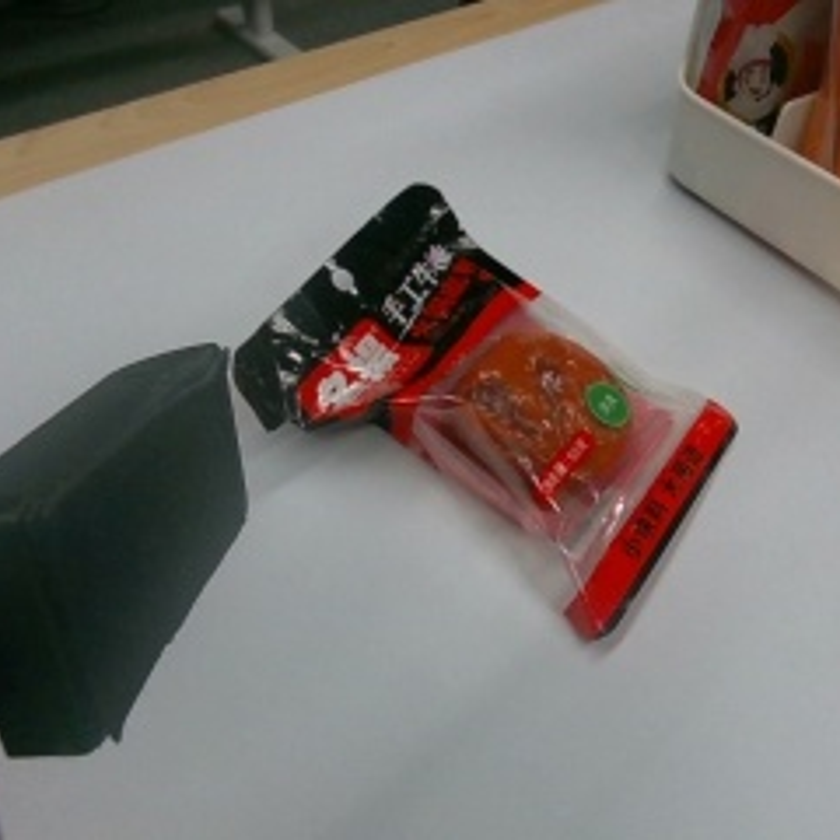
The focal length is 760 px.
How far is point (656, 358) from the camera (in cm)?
30.2
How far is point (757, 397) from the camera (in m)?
0.295
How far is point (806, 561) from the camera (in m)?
0.250
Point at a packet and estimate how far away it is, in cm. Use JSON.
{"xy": [418, 341], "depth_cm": 26.4}
